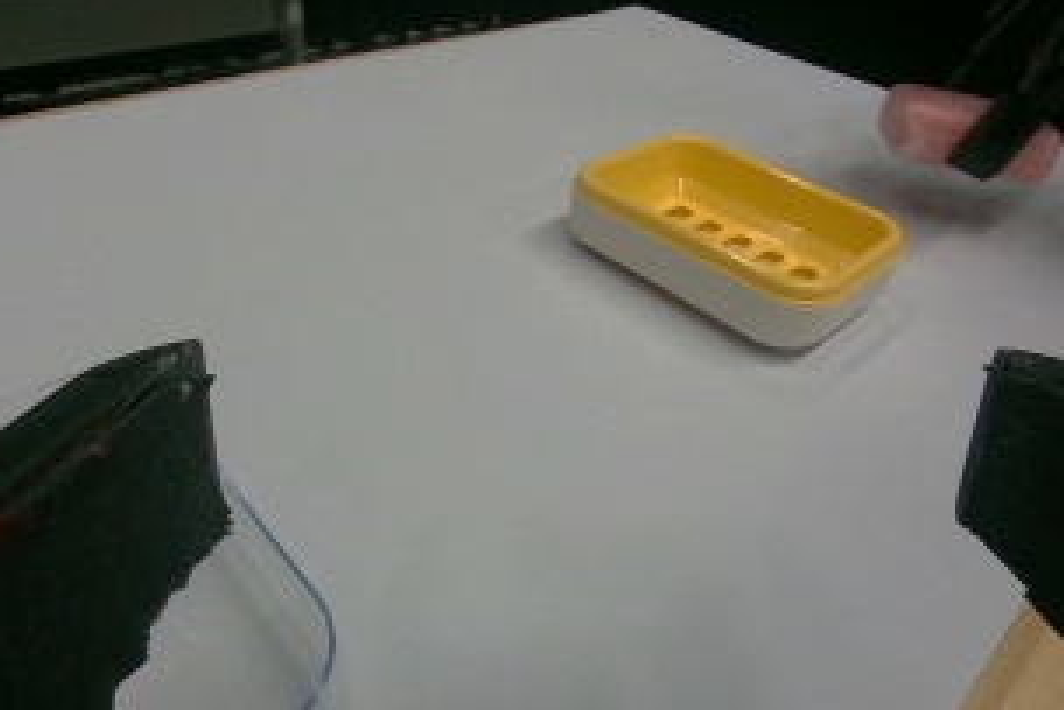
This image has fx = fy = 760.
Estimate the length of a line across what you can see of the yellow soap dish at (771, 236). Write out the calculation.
Real size ≈ 13.2 cm
Opposite edges: (582, 172), (870, 300)
Size in the image = √((870 - 582)² + (300 - 172)²) = 315 px
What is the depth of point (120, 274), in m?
0.311
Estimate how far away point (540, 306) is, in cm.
31.7
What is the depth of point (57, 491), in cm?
6.1
